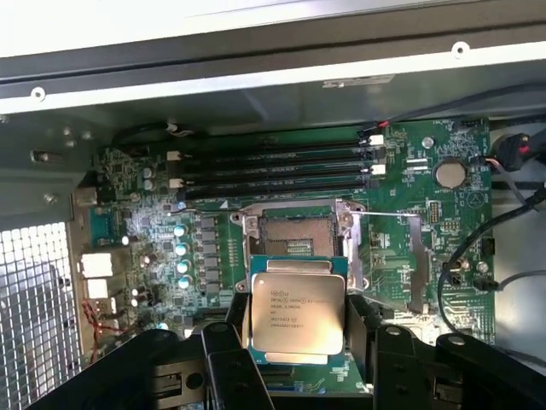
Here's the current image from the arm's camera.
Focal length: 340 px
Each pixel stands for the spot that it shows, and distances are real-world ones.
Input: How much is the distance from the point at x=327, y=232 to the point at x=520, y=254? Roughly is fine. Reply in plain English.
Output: Close to 154mm.
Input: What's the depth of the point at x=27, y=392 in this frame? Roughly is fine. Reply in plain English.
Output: Maybe 290mm.
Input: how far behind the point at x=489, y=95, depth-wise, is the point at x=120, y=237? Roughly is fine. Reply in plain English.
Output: The point at x=120, y=237 is 95mm farther back.
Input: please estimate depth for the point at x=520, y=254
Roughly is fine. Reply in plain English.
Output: Roughly 260mm.
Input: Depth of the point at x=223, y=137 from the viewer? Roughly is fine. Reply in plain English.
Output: Roughly 264mm.
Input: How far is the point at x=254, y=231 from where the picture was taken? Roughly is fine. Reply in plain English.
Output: The camera is 262mm from the point at x=254, y=231.
